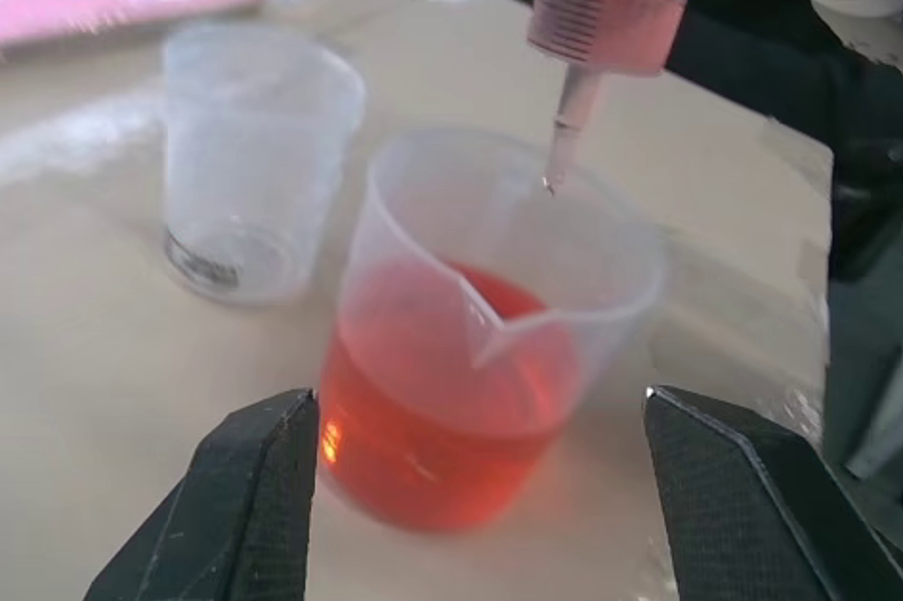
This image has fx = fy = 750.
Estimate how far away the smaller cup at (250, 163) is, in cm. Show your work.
Real span ≈ 6.6 cm
Endpoints: (167, 163), (342, 163)
Span in the image = 342 - 167 = 175 px
Distance from the camera = focal length * real span / span in the image = 750 * 6.6 / 175 = 28.3 cm
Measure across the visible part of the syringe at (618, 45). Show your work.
Real span ≈ 3.9 cm
Endpoints: (531, 20), (665, 59)
Span in the image = sqrt((665 - 531)^2 + (59 - 20)^2) = 140 px
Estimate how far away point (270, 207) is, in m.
0.286
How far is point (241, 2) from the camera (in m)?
0.496
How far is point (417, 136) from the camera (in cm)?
24.1
